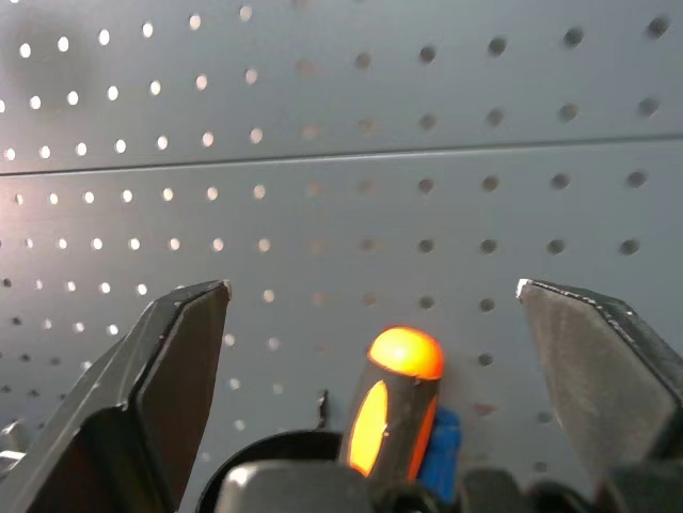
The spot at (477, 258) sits 185mm from the camera.
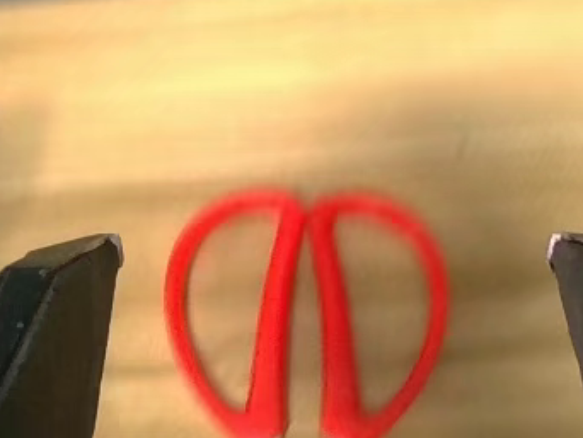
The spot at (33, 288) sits 76mm from the camera.
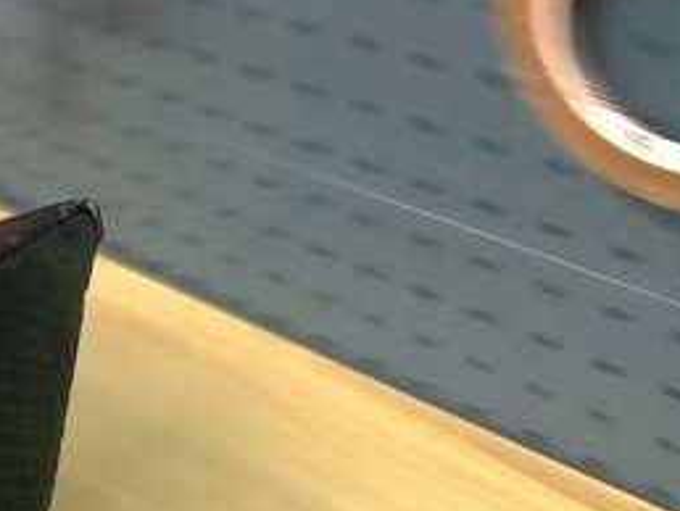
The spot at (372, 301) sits 407mm from the camera.
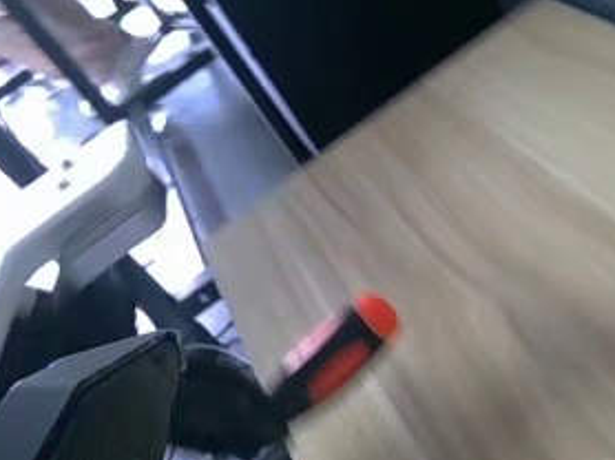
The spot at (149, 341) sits 103mm from the camera.
